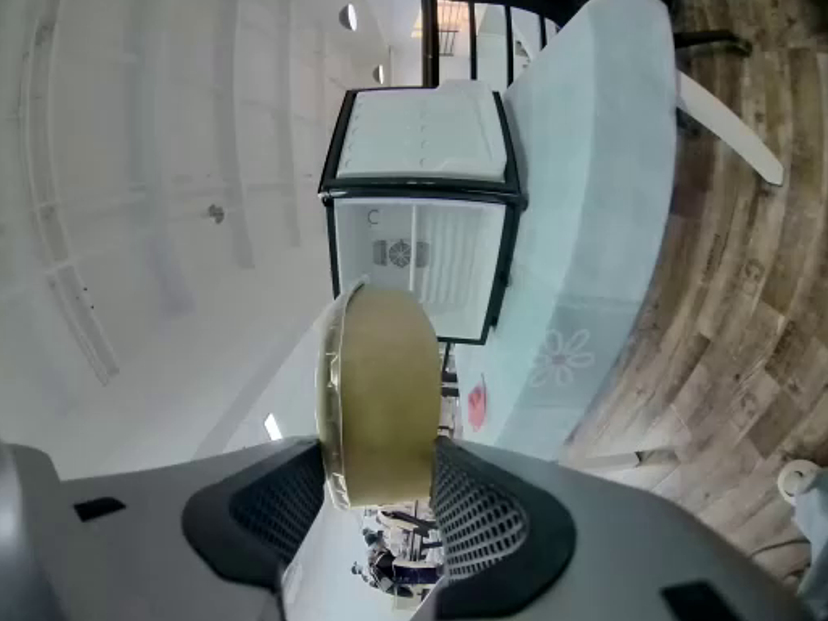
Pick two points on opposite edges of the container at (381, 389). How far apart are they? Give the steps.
True size ≈ 5.0 cm
Opposite edges: (317, 395), (439, 395)
Size in pixels = 439 - 317 = 122 px
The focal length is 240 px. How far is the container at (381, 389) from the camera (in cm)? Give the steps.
Depth = focal length * true size / size in pixels = 240 * 5.0 / 122 = 9.8 cm
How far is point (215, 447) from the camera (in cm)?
122.3
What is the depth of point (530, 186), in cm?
43.5
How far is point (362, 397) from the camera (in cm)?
9.3
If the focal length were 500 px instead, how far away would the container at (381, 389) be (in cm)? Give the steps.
Depth = focal length * true size / size in pixels = 500 * 5.0 / 122 = 20.5 cm
